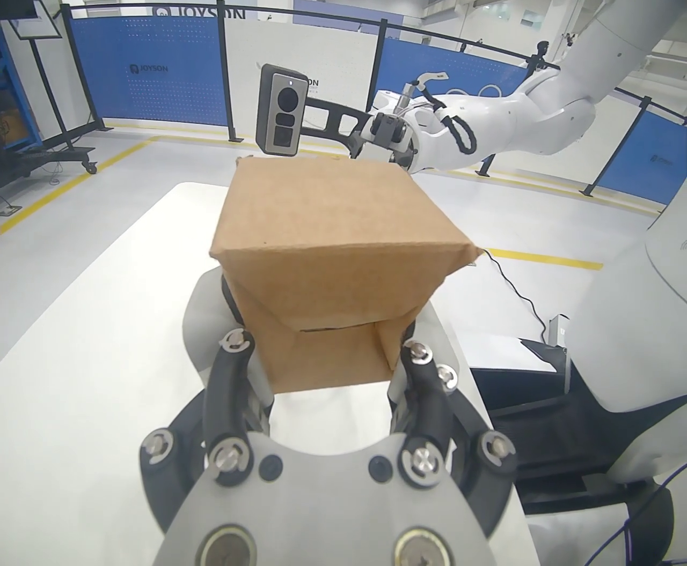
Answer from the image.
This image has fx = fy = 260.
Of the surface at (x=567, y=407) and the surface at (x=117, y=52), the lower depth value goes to the surface at (x=567, y=407).
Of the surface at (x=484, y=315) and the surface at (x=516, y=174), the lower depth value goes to the surface at (x=484, y=315).
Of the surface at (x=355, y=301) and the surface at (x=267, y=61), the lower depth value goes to the surface at (x=355, y=301).
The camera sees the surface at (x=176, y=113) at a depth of 2.67 meters.
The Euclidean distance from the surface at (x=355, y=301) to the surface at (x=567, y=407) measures 0.78 meters.
